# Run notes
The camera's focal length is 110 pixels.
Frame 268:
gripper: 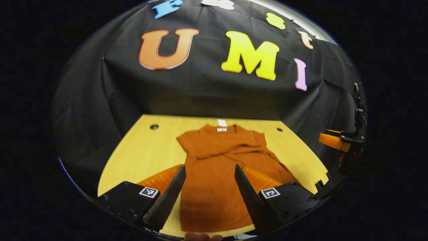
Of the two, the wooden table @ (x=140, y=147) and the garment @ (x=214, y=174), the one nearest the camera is the garment.
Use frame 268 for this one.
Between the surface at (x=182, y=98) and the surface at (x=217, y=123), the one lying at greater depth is the surface at (x=217, y=123).
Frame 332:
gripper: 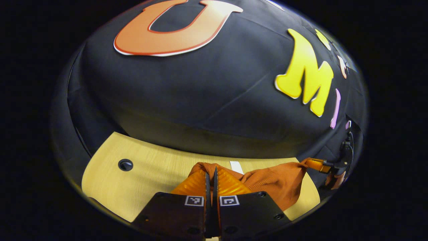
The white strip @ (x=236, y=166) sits 38.7 cm from the camera.
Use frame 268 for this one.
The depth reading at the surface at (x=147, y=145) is 40.1 cm.
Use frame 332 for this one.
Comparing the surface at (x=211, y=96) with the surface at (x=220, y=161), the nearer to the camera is the surface at (x=211, y=96).
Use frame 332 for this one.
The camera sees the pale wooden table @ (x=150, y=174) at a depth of 24.8 cm.
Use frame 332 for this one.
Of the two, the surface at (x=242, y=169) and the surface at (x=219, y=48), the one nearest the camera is the surface at (x=219, y=48).
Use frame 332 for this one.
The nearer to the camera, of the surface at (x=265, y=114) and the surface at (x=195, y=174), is the surface at (x=195, y=174).
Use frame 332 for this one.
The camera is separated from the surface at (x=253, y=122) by 27.9 cm.
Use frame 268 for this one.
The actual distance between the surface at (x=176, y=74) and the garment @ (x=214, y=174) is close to 52.9 cm.
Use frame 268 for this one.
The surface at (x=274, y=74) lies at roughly 52.0 cm from the camera.
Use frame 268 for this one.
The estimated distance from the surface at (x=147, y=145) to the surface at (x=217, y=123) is 42.7 cm.
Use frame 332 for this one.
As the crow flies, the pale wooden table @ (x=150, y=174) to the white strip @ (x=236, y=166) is 31.7 cm.
